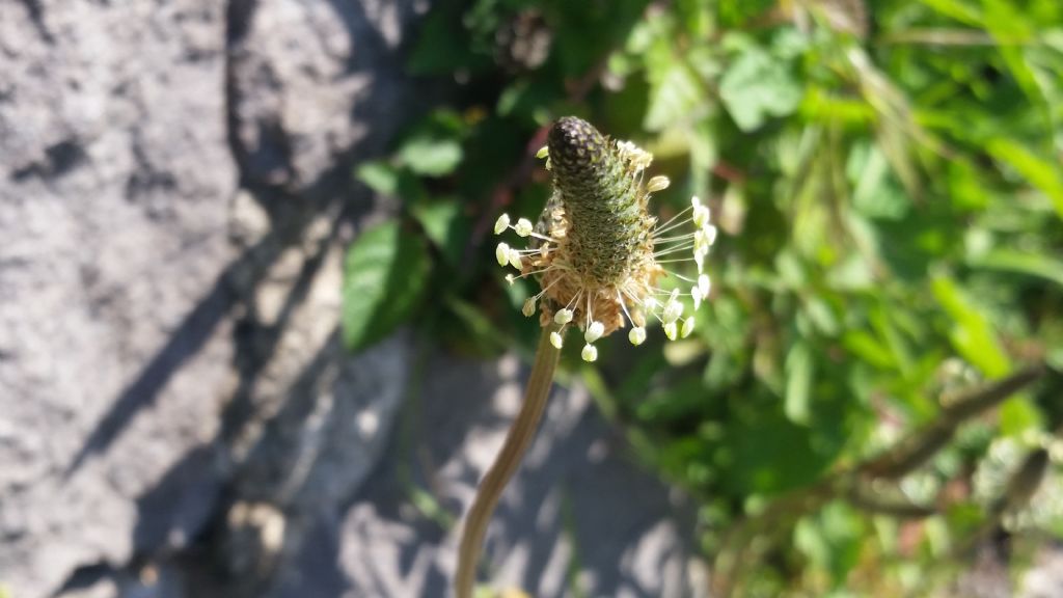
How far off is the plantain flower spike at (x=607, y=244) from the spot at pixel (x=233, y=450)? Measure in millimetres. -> Close to 112mm.
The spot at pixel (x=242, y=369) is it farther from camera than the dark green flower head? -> Yes.
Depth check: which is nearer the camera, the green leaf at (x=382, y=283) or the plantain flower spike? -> The plantain flower spike is closer.
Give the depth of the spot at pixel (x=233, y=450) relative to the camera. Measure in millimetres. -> It's about 222mm away.
